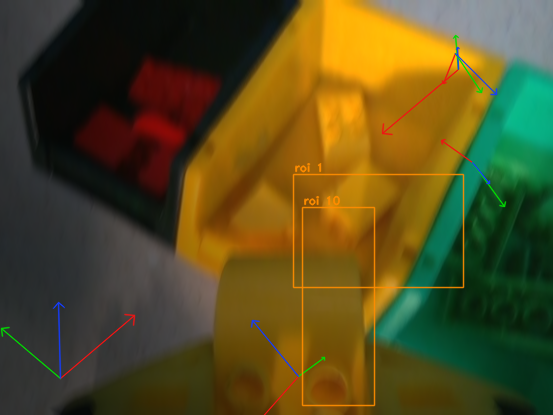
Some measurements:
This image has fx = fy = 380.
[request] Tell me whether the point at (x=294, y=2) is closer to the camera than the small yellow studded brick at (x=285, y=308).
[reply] No.
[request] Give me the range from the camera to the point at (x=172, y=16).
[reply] Along the camera's viewing axis, the point at (x=172, y=16) is 290 millimeters out.
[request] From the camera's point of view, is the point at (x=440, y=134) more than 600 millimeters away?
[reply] No.
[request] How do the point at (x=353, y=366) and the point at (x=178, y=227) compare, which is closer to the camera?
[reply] Of the point at (x=353, y=366) and the point at (x=178, y=227), the one in front from the camera's view is the point at (x=353, y=366).
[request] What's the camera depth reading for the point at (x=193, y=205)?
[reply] The range from the camera to the point at (x=193, y=205) is 207 millimeters.
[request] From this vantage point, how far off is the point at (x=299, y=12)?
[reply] In this image, the depth of the point at (x=299, y=12) is roughly 223 millimeters.
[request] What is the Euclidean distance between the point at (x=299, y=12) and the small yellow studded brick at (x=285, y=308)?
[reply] The real-world distance between the point at (x=299, y=12) and the small yellow studded brick at (x=285, y=308) is approximately 200 millimeters.
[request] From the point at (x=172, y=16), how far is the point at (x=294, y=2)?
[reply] A string stretched from the point at (x=172, y=16) to the point at (x=294, y=2) would measure 112 millimeters.
